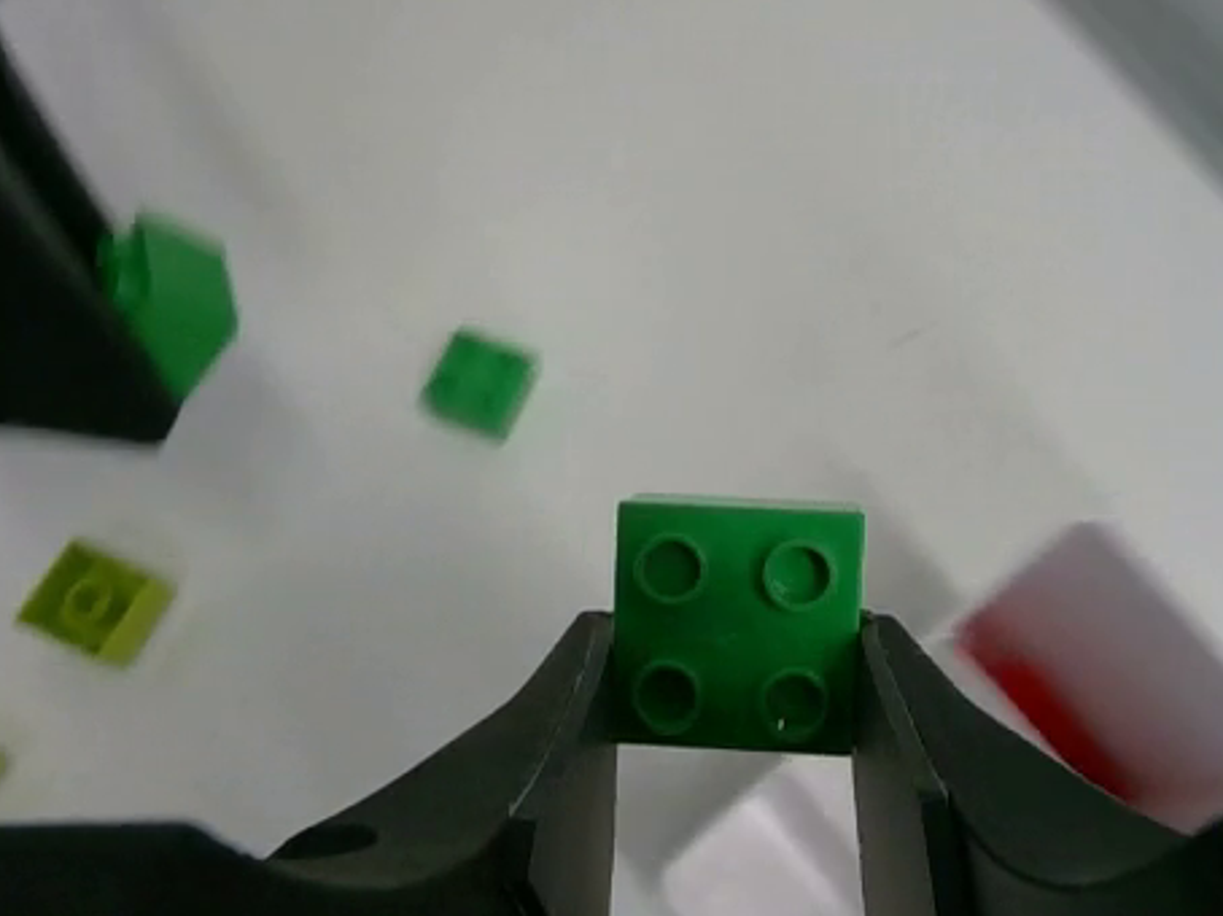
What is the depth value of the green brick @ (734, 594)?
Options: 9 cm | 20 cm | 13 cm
13 cm
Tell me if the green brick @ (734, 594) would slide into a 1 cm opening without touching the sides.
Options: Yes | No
No
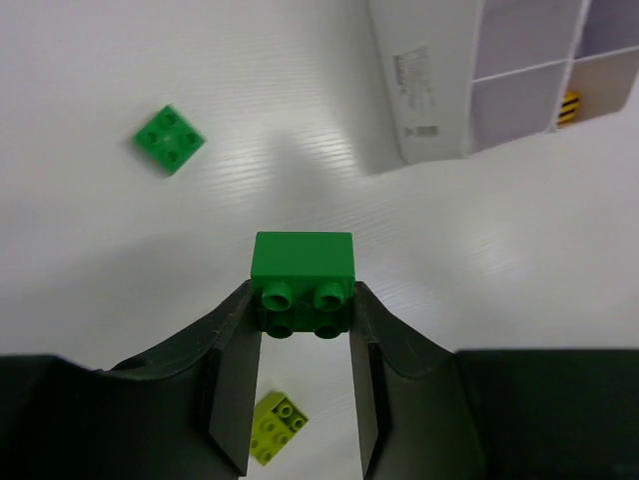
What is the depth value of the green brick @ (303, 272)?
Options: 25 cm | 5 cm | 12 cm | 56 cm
12 cm
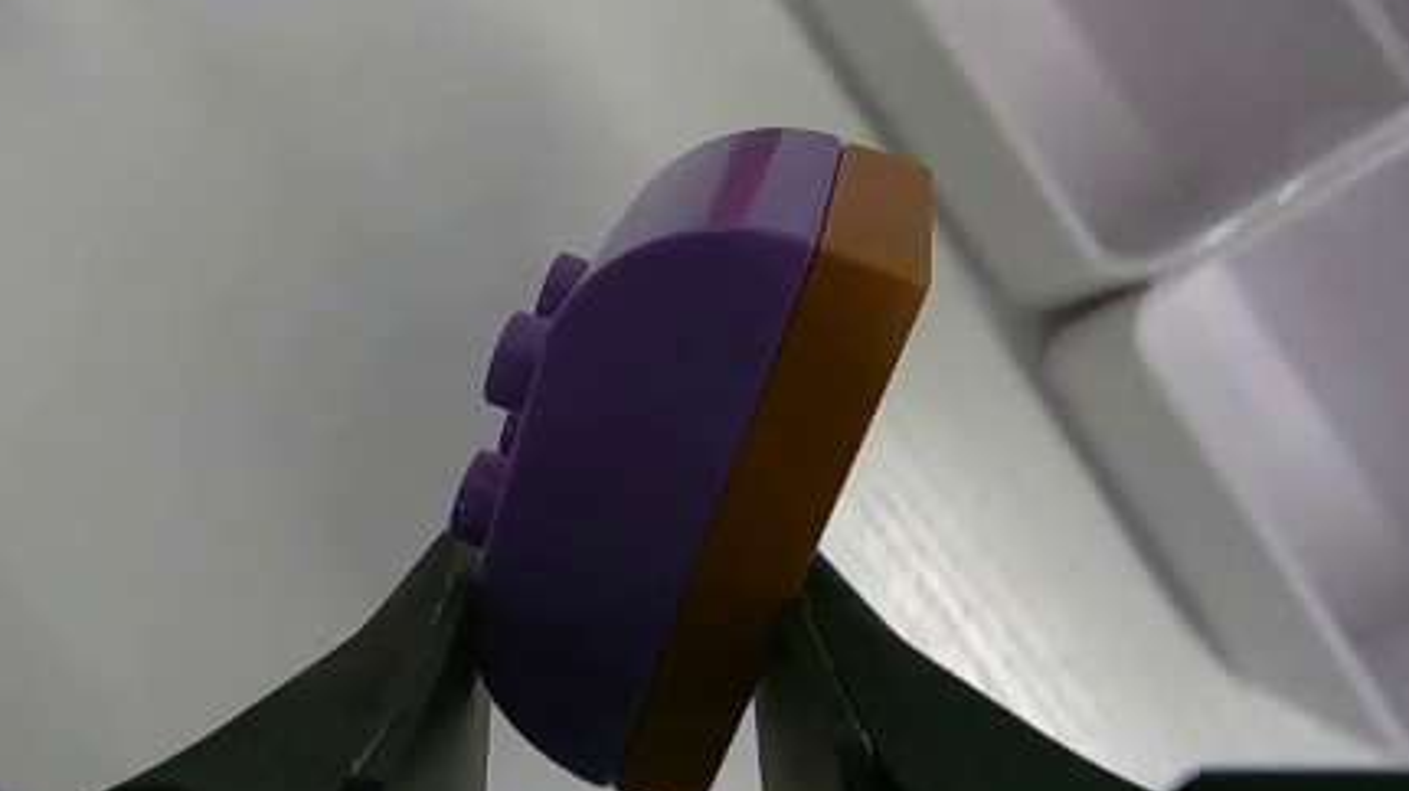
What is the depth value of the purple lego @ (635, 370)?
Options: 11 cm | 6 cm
11 cm
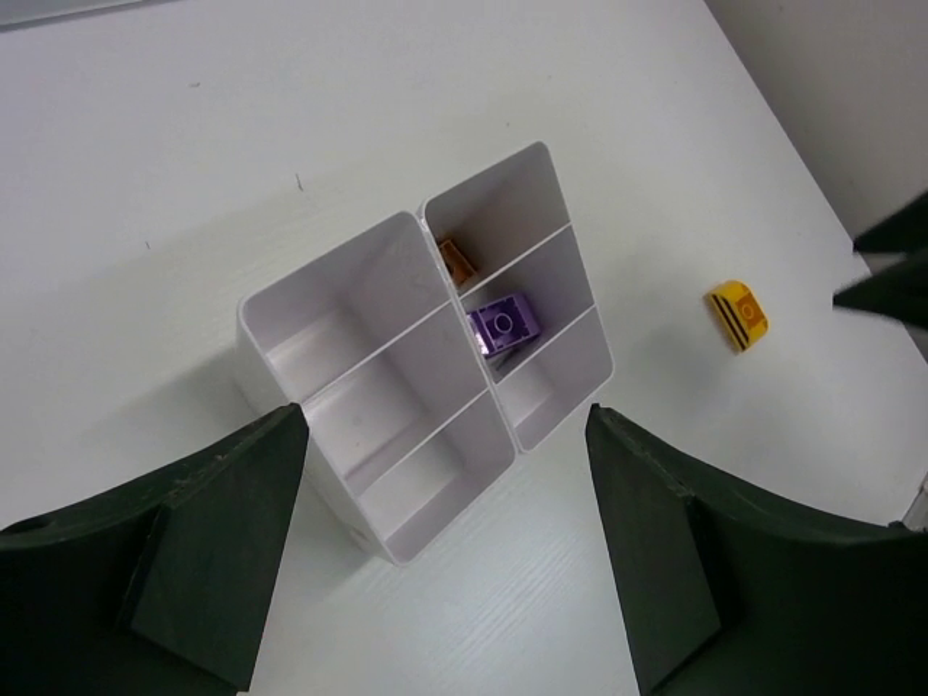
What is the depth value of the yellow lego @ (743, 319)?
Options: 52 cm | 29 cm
52 cm
